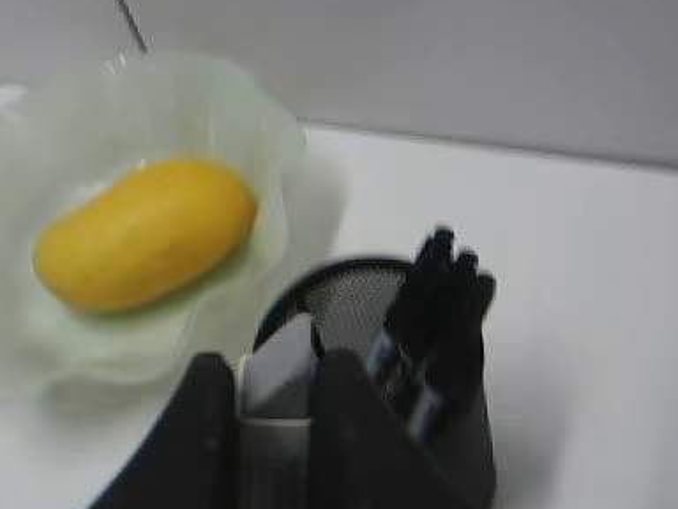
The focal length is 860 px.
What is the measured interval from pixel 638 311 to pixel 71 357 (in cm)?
27.7

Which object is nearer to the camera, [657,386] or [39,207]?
[657,386]

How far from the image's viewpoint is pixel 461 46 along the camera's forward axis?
0.427 meters

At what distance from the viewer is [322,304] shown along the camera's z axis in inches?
13.28

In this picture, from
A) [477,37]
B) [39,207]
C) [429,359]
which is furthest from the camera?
[39,207]

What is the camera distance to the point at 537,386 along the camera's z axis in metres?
0.377

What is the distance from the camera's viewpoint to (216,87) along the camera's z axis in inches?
19.20

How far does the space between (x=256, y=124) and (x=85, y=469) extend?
0.645ft

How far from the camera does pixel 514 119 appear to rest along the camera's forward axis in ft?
1.492

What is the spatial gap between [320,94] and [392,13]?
0.263 ft

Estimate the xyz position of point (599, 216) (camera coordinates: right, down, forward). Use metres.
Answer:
(0.126, -0.019, 0.431)

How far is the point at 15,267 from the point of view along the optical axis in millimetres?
479

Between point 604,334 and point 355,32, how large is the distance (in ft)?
0.627

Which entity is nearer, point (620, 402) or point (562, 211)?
point (620, 402)

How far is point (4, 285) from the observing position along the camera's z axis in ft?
1.541

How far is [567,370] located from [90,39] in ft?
1.113

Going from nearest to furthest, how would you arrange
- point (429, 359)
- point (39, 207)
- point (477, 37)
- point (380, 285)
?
point (429, 359) < point (380, 285) < point (477, 37) < point (39, 207)

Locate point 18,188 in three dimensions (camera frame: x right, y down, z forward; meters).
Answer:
(-0.186, -0.038, 0.493)

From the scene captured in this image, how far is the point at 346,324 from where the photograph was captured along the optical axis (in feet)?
1.145

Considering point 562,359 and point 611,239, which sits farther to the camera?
point 611,239

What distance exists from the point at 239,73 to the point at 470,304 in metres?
0.245

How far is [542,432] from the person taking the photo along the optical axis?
365 millimetres

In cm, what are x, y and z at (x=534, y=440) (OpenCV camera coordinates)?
(8.0, 7.6, 36.4)
